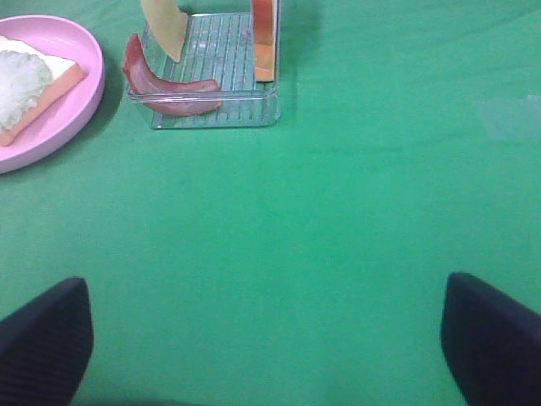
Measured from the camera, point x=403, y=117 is 42.4 centimeters away.
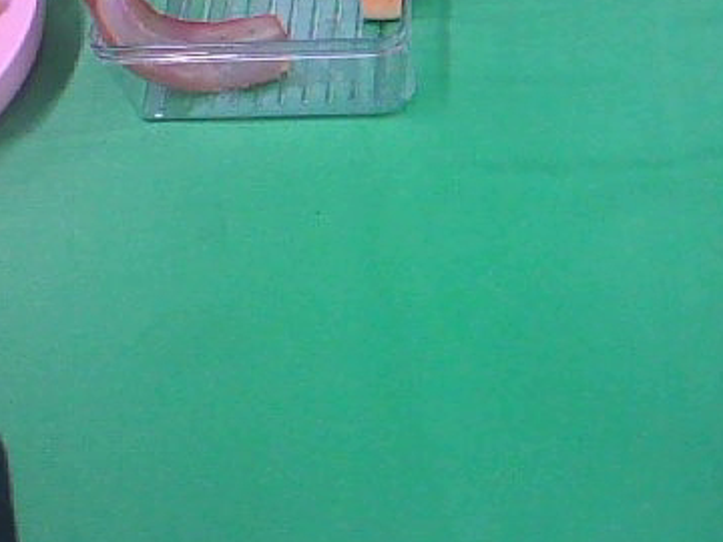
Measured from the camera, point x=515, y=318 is 37.2 centimeters away.
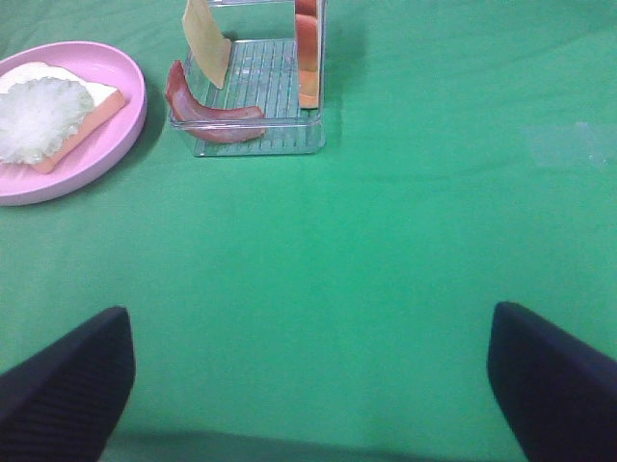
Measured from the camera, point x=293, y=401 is 31.7 centimeters away.
